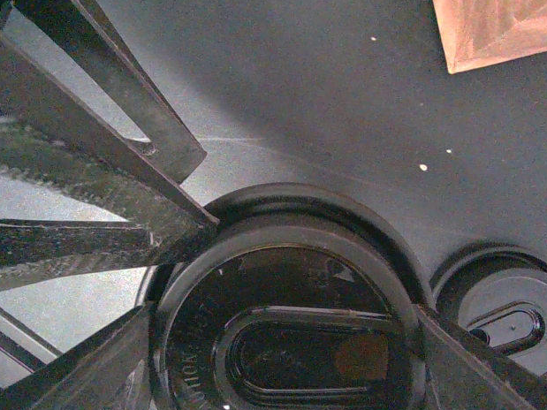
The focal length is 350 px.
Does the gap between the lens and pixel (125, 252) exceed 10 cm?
No.
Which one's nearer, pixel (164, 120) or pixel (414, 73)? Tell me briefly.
The nearer one is pixel (164, 120).
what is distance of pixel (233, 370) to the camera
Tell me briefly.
About 8.9 cm.
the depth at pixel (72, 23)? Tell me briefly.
Maybe 7.6 cm.
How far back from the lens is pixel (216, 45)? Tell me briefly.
About 20.0 cm.
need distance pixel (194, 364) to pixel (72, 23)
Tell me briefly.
Somewhere around 8.6 cm.
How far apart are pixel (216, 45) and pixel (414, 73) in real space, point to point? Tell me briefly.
Roughly 11.6 cm.
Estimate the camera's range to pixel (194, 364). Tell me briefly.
It's about 8.8 cm away.
